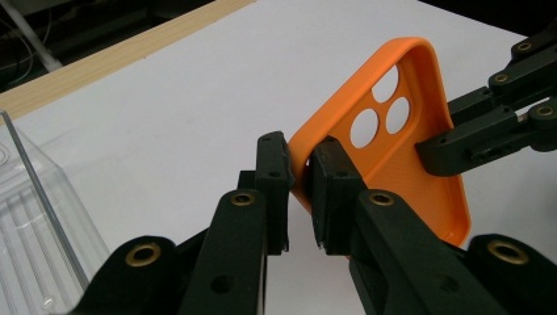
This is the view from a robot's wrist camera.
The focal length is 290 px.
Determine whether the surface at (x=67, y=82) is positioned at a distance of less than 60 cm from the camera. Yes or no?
Yes.
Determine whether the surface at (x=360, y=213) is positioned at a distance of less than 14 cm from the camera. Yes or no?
Yes.
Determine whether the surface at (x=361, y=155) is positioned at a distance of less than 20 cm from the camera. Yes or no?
Yes.
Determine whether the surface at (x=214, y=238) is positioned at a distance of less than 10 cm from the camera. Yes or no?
Yes.
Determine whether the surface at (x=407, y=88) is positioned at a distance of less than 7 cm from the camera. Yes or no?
No.
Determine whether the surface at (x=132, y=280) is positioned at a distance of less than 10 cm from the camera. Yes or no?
Yes.
